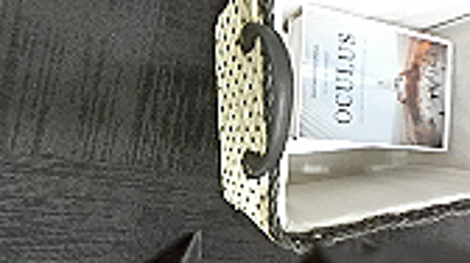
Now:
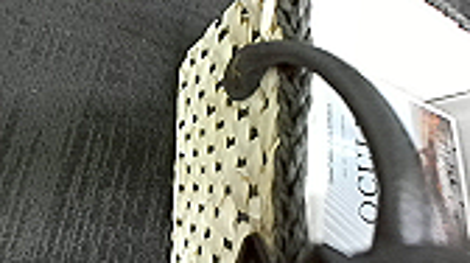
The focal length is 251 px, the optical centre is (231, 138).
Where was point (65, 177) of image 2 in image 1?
[141, 104]
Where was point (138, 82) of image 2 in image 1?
[191, 26]
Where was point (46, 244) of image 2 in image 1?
[131, 153]
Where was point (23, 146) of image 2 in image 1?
[110, 79]
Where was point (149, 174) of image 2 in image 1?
[203, 105]
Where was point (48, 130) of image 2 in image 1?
[126, 67]
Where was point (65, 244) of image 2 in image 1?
[144, 154]
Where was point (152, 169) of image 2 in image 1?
[205, 100]
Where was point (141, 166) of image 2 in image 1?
[196, 98]
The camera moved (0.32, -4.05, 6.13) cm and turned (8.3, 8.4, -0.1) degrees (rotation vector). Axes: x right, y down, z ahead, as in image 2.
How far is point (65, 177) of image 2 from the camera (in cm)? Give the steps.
Match in image 1: (141, 104)
Lens distortion: small
With the camera's turn undone = (141, 104) rotated by (-8.3, -8.4, 0.1) degrees = (98, 139)
Shift in y = 139 - 177 = -38 px
Pixels from centre = 139 - 138 = 1 px
Depth = (focal length · move down - pixels from centre · move ahead) / shift = (251 · (-4.05) - 1 · 6.13) / (-38) = (-1016.55 - 6.13) / (-38) = -1022.68 / (-38) = 26.9 cm
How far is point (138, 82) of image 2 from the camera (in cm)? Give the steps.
Match in image 1: (191, 26)
Lens distortion: small
With the camera's turn undone = (191, 26) rotated by (-8.3, -8.4, 0.1) degrees = (155, 64)
Shift in y = 64 - 82 = -18 px
Pixels from centre = 64 - 138 = -74 px
Depth = (focal length · move down - pixels from centre · move ahead) / shift = (251 · (-4.05) - (-74) · 6.13) / (-18) = (-1016.55 - (-453.62)) / (-18) = -562.93 / (-18) = 31.3 cm
